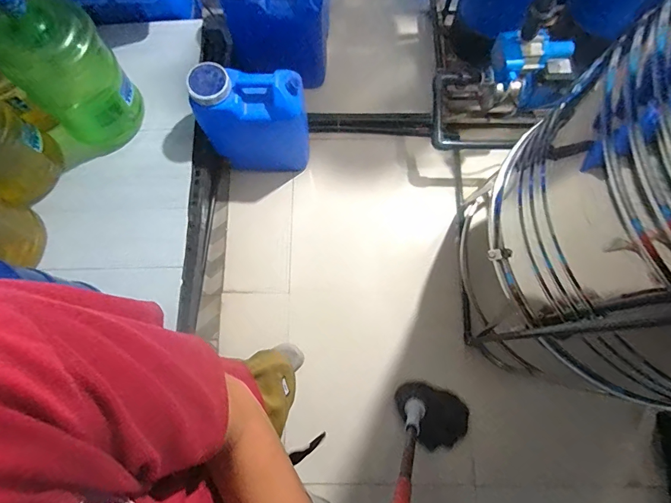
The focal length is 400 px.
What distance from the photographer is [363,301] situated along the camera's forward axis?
1.498m

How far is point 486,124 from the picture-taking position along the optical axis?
147.9cm

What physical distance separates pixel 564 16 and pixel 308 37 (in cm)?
98.1

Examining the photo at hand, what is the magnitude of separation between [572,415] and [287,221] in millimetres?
1275

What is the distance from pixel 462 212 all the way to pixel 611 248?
2.243 ft

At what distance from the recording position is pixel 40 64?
1003mm

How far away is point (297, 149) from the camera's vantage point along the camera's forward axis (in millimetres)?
1451

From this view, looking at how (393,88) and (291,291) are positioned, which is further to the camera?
(393,88)

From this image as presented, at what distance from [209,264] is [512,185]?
3.341 feet

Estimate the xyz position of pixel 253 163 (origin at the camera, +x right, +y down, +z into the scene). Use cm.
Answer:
(-29.9, -32.0, 144.9)

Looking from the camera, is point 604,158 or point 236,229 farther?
point 236,229

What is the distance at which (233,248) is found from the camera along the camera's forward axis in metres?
1.483

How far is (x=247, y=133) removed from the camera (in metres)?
1.282

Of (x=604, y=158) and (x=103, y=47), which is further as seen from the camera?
(x=103, y=47)

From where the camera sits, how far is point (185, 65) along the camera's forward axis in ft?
4.640

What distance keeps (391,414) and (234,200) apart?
0.950m

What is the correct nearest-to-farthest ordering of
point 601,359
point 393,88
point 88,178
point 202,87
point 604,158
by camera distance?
point 604,158 → point 601,359 → point 202,87 → point 88,178 → point 393,88

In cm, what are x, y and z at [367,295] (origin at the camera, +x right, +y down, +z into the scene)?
(12.0, 16.5, 150.9)

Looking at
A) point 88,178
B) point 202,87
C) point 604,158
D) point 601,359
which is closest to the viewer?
point 604,158

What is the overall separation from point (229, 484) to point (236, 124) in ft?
3.590

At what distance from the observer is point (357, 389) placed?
139.4cm

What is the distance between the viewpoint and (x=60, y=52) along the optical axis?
99.4 centimetres

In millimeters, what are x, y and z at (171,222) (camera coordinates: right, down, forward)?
(-526, -93, 1282)
